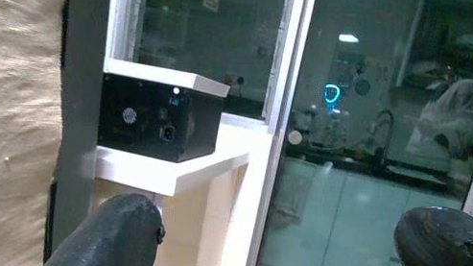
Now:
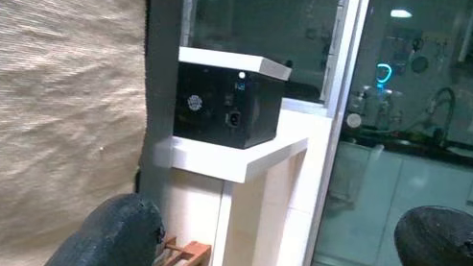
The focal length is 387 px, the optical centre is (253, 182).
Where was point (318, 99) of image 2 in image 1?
[260, 116]
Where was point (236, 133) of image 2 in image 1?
[169, 146]
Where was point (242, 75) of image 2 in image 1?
[176, 90]
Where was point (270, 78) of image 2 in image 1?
[205, 94]
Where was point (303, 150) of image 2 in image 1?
[244, 164]
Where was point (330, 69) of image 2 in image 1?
[271, 88]
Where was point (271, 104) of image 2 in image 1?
[208, 119]
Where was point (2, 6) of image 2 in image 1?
out of view
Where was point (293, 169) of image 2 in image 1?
[234, 183]
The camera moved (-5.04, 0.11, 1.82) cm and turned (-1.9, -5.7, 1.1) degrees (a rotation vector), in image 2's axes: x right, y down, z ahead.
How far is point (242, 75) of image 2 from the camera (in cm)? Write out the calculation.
In image 1: (176, 90)
Lens distortion: small
Without the rotation = (176, 90) rotated by (1.9, 5.7, -1.1) degrees = (213, 79)
Parallax in x = 213 − 242 = -29 px
Pixels from centre = 213 − 253 = -40 px
Depth = (focal length × move right − pixels from centre × move ahead) ÷ parallax = (387 × (-5.04) − (-40) × 1.82) ÷ (-29) = (-1950.48 − (-72.8)) ÷ (-29) = -1877.68 ÷ (-29) = 64.7 cm
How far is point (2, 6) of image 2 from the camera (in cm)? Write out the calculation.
In image 1: out of view, so can't triangulate
Depth by eye ≈ 24.0 cm
